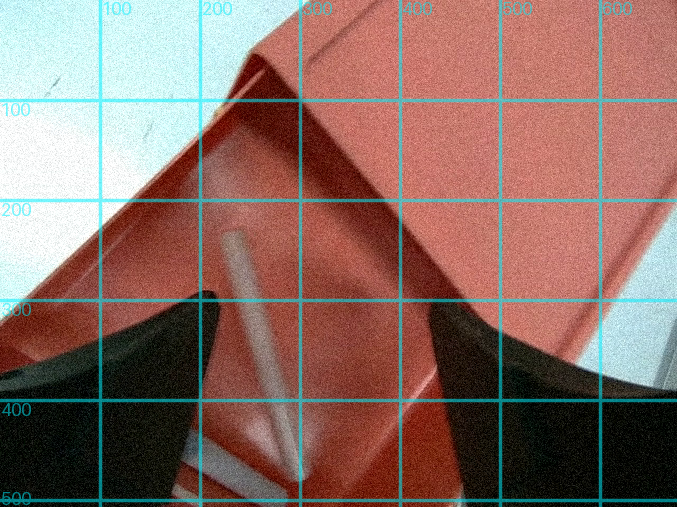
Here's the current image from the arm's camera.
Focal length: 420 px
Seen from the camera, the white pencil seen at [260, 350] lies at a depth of 19.8 cm.
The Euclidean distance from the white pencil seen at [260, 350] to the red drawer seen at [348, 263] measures 6.2 cm.
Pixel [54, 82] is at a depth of 28.1 cm.
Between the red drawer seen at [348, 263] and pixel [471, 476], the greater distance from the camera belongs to the red drawer seen at [348, 263].
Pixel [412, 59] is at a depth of 14.5 cm.
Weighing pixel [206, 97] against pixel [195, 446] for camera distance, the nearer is pixel [195, 446].
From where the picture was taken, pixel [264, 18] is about 33.9 cm away.
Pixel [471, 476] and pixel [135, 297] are 14.7 cm apart.
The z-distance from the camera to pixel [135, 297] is 17.8 cm.
